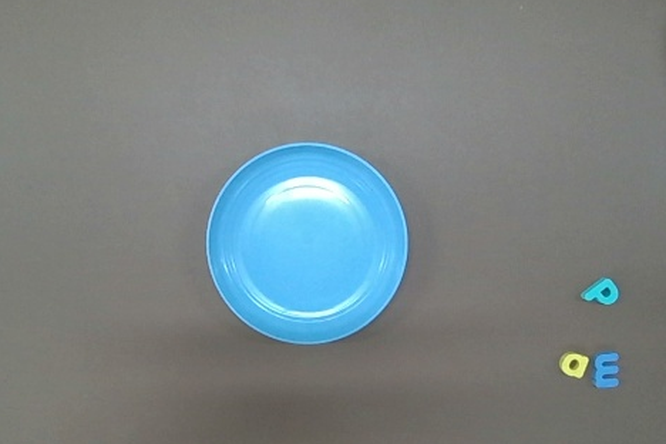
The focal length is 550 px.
> What's the minimum gripper opening that fits around the blue plate at (308, 244)? Measure in mm.
approximately 199mm
> Tell me how far into the scene the blue plate at (308, 244) sits, measured from the camera. Measure in mm.
approximately 558mm
